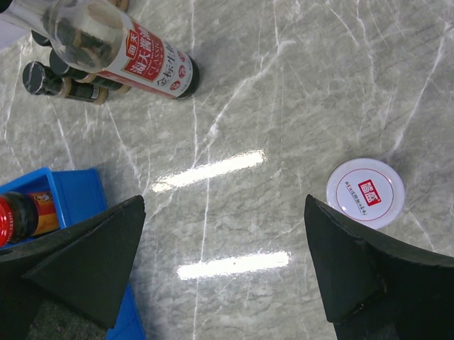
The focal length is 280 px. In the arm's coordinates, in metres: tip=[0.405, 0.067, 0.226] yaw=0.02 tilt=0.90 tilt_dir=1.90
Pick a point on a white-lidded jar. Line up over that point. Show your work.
White-lidded jar: at (364, 188)
Where the gripper would land: (290, 178)
Offset right in the image ≈ 0.079 m
Offset up in the image ≈ -0.001 m
Image right, in the arm's axes = (cos(yaw), sin(yaw)) = (cos(0.02), sin(0.02)) = (1.000, 0.020)
Image up, in the arm's axes = (-sin(yaw), cos(yaw)) = (-0.020, 1.000)
Move = offset right × image right + offset up × image up = 0.079 × (1.000, 0.020) + (-0.001) × (-0.020, 1.000) = (0.079, 0.001) m
Target = tip + move = (0.405, 0.067) + (0.079, 0.001) = (0.484, 0.068) m
Distance to move = √(0.079² + 0.001²) = 0.079 m
Already lined up (within 0.02 m)? 0.079 ≥ 0.02, so no
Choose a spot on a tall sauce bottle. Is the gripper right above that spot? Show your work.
Tall sauce bottle: at (93, 35)
Where the gripper would land: (290, 178)
Offset right in the image ≈ -0.129 m
Offset up in the image ≈ 0.124 m
Image right, in the arm's axes = (cos(yaw), sin(yaw)) = (cos(0.02), sin(0.02)) = (1.000, 0.020)
Image up, in the arm's axes = (-sin(yaw), cos(yaw)) = (-0.020, 1.000)
Move = offset right × image right + offset up × image up = -0.129 × (1.000, 0.020) + 0.124 × (-0.020, 1.000) = (-0.131, 0.121) m
Target = tip + move = (0.405, 0.067) + (-0.131, 0.121) = (0.274, 0.188) m
Distance to move = √((-0.131)² + 0.121²) = 0.178 m
Lined up (within 0.02 m)? 0.178 ≥ 0.02, so no
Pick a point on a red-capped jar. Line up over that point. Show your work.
Red-capped jar: at (29, 214)
Where the gripper would land: (290, 178)
Offset right in the image ≈ -0.304 m
Offset up in the image ≈ -0.046 m
Image right, in the arm's axes = (cos(yaw), sin(yaw)) = (cos(0.02), sin(0.02)) = (1.000, 0.020)
Image up, in the arm's axes = (-sin(yaw), cos(yaw)) = (-0.020, 1.000)
Move = offset right × image right + offset up × image up = -0.304 × (1.000, 0.020) + (-0.046) × (-0.020, 1.000) = (-0.303, -0.052) m
Target = tip + move = (0.405, 0.067) + (-0.303, -0.052) = (0.102, 0.015) m
Distance to move = √((-0.303)² + (-0.052)²) = 0.307 m
Already lined up (within 0.02 m)? 0.307 ≥ 0.02, so no
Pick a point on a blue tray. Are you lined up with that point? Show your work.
Blue tray: at (78, 194)
Where the gripper would land: (290, 178)
Offset right in the image ≈ -0.295 m
Offset up in the image ≈ -0.028 m
Image right, in the arm's axes = (cos(yaw), sin(yaw)) = (cos(0.02), sin(0.02)) = (1.000, 0.020)
Image up, in the arm's axes = (-sin(yaw), cos(yaw)) = (-0.020, 1.000)
Move = offset right × image right + offset up × image up = -0.295 × (1.000, 0.020) + (-0.028) × (-0.020, 1.000) = (-0.294, -0.034) m
Target = tip + move = (0.405, 0.067) + (-0.294, -0.034) = (0.111, 0.033) m
Distance to move = √((-0.294)² + (-0.034)²) = 0.296 m
Lined up (within 0.02 m)? 0.296 ≥ 0.02, so no
